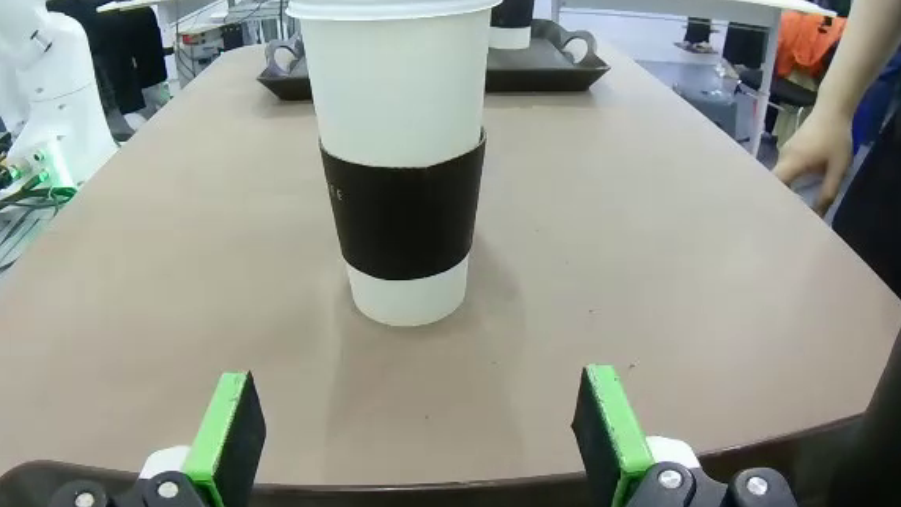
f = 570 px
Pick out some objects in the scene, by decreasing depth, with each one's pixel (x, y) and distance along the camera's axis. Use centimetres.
orange cloth: [805, 41], 226.4 cm
dark brown tray: [556, 60], 69.4 cm

